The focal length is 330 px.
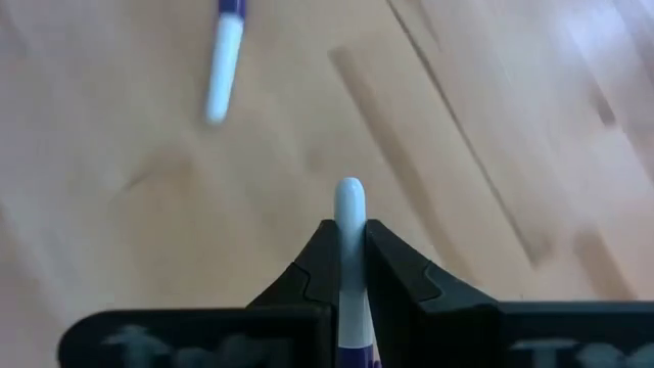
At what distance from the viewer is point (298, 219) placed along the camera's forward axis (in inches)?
6.77

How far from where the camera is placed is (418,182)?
17.8 centimetres

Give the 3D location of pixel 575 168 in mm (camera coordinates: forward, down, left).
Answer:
(187, -9, -142)

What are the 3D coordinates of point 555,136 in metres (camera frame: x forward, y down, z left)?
(0.186, -0.027, -0.130)

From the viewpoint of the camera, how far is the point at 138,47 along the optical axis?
0.17 m

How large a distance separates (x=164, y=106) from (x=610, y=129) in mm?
246

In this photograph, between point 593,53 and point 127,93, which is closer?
point 127,93

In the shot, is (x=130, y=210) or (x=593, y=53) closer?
(x=130, y=210)

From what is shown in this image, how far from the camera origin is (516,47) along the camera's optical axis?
18.5cm

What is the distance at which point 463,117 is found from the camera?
0.595 feet

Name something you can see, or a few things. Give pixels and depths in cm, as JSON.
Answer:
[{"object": "white-barrelled marker", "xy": [349, 199], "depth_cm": 10.2}]

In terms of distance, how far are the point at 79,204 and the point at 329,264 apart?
150 mm

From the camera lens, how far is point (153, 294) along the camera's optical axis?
6.47 inches

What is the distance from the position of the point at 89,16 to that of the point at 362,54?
13.9cm

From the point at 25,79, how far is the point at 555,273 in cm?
29.3

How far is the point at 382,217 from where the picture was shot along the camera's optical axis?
0.577ft

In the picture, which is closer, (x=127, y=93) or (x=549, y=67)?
(x=127, y=93)

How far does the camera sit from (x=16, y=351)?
0.517ft
